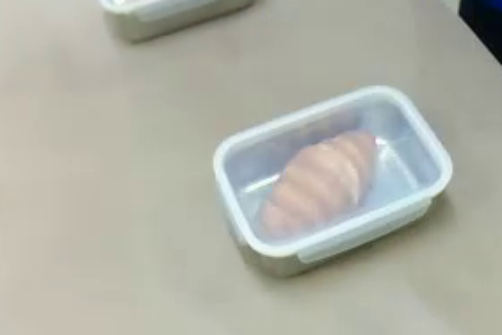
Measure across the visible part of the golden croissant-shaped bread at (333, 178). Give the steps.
True size ≈ 11.3 cm
Edge pixels: (262, 207), (375, 162)
Apparent size = √((375 − 262)² + (207 − 162)²) = 122 px
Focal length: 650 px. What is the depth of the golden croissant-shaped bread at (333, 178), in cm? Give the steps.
Depth = focal length × true size / apparent size = 650 × 11.3 / 122 = 60.2 cm
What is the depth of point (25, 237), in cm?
58.9
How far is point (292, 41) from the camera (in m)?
0.712
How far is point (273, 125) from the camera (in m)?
0.581
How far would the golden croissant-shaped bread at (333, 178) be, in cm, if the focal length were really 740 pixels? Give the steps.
Depth = focal length × true size / apparent size = 740 × 11.3 / 122 = 68.5 cm
